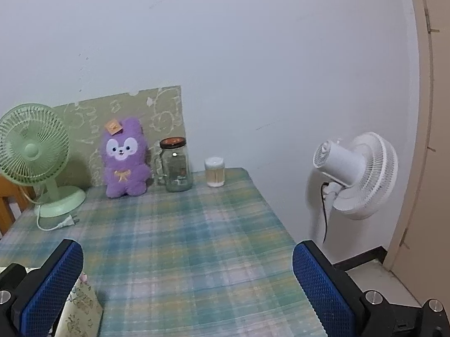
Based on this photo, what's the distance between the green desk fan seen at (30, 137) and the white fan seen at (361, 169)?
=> Estimated: 92.6 cm.
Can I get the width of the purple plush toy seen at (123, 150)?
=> It measures about 12.4 cm.
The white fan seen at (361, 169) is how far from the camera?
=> The depth is 65.6 cm.
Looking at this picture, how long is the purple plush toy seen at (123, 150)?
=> Best guess, 18.8 cm.
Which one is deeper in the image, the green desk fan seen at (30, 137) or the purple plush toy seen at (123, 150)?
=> It's the purple plush toy.
